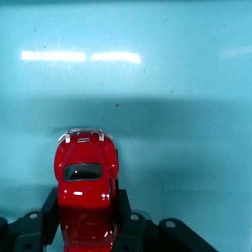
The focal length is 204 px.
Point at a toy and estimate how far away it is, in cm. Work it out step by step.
Position in the image: (86, 171)
Endpoints: (57, 190), (116, 190)
Apparent size = 116 - 57 = 59 px
Real size: about 3.8 cm
Depth = focal length * real size / apparent size = 204 * 3.8 / 59 = 13.1 cm
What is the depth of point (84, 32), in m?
0.14
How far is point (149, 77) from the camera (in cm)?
14.6
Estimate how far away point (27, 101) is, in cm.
15.2
